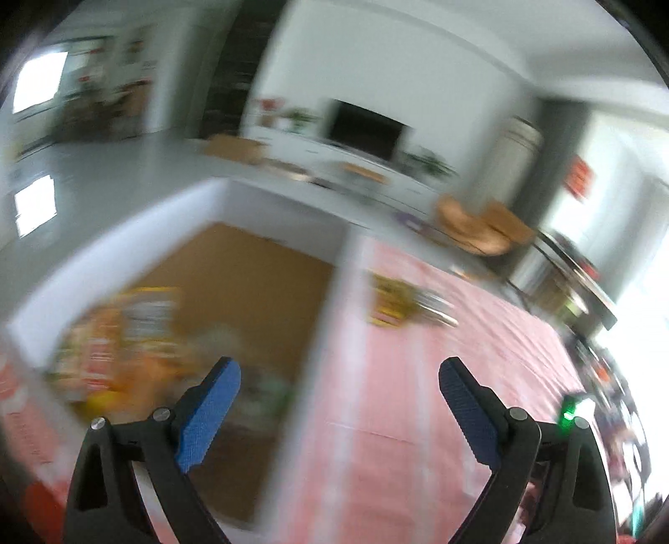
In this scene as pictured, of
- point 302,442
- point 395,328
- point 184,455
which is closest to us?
point 184,455

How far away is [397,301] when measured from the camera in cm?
46.9

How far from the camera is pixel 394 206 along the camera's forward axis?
9.140 ft

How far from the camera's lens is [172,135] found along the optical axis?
2633 mm

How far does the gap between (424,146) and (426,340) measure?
9.177 feet

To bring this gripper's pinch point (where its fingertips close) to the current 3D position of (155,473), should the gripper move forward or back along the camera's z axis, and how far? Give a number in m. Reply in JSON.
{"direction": "back", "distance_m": 0.090}

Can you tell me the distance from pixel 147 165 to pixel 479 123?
3629mm

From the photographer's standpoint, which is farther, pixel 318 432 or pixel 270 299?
pixel 270 299

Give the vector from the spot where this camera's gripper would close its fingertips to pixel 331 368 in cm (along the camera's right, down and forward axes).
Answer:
(-0.9, 7.1, 19.9)

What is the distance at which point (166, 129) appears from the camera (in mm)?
2637

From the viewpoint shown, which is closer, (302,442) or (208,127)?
(302,442)

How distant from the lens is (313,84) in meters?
2.25

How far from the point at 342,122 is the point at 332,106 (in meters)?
0.22

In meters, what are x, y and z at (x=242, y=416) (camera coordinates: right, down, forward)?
(-0.099, 0.133, 0.230)

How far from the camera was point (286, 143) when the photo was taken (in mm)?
2551

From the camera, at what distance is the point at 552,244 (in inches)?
72.08

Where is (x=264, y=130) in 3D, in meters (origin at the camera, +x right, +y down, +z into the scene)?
(-0.858, -1.803, 2.492)

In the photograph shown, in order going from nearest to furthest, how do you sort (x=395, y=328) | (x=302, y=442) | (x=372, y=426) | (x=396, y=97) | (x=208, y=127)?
(x=302, y=442) < (x=372, y=426) < (x=395, y=328) < (x=396, y=97) < (x=208, y=127)

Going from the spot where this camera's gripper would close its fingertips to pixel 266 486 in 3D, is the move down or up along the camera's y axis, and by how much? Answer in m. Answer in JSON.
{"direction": "down", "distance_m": 0.152}

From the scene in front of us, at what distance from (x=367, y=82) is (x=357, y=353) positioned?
9.814ft

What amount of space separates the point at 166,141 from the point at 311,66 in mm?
2085

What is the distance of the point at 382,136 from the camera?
252.1cm

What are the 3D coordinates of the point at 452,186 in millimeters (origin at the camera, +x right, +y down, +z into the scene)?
(1346, -1199, 2690)

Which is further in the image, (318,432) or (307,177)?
(307,177)

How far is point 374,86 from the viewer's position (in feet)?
7.21

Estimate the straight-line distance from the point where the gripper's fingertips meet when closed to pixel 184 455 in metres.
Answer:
0.09

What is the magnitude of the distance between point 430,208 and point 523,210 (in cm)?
109.3
